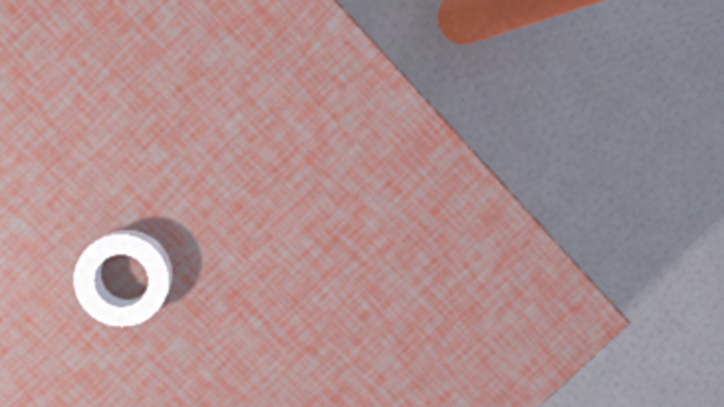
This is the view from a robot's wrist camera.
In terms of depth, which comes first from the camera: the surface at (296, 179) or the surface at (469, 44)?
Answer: the surface at (296, 179)
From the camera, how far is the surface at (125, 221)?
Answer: about 455 mm
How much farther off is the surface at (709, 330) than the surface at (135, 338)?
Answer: about 929 mm
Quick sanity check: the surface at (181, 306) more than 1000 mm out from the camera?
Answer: no
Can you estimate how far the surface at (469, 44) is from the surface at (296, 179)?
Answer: about 878 mm
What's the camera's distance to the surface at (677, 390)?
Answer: about 1400 mm
